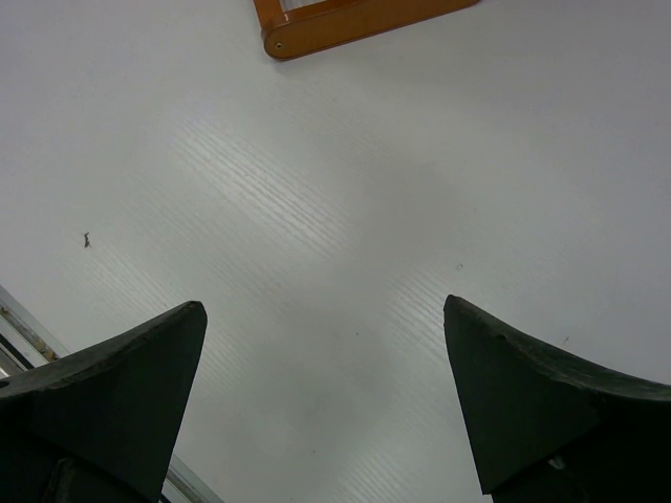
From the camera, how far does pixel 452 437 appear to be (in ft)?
0.94

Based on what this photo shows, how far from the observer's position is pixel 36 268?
0.33 m

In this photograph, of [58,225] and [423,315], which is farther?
[58,225]

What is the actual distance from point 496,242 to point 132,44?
34.5cm

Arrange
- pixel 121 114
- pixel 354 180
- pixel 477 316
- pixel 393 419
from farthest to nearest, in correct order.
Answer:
1. pixel 121 114
2. pixel 354 180
3. pixel 393 419
4. pixel 477 316

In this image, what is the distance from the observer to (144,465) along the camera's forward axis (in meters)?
0.10

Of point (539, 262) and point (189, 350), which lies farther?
point (539, 262)

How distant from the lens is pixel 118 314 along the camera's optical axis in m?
0.32

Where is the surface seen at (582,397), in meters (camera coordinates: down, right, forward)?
(0.022, 0.038, 0.064)

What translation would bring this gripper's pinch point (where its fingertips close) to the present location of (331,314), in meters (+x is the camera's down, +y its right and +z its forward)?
(0.025, 0.001, 0.157)

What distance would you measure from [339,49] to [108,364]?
0.32 metres

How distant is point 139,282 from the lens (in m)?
0.32

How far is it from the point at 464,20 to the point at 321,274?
9.49 inches

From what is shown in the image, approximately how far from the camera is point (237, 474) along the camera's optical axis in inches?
11.50

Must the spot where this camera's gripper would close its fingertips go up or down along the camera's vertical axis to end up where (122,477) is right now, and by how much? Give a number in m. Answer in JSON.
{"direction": "down", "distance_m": 0.031}

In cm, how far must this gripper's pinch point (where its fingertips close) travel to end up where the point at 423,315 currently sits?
16.9

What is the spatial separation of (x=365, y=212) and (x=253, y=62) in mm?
160

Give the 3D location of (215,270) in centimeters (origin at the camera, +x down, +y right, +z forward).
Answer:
(1.2, -9.3, 31.7)

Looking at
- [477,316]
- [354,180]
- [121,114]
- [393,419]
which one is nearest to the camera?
[477,316]

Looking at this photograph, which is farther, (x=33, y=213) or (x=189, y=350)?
(x=33, y=213)

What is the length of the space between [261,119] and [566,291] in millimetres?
268

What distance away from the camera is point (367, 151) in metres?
0.33

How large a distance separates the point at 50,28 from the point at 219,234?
24.8 centimetres

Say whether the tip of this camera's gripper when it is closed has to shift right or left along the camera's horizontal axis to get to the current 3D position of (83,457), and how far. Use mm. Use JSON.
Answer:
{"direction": "left", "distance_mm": 43}

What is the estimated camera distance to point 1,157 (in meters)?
0.34

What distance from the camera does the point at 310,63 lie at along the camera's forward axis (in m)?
0.34

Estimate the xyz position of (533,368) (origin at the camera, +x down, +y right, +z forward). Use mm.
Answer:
(23, 39, 82)
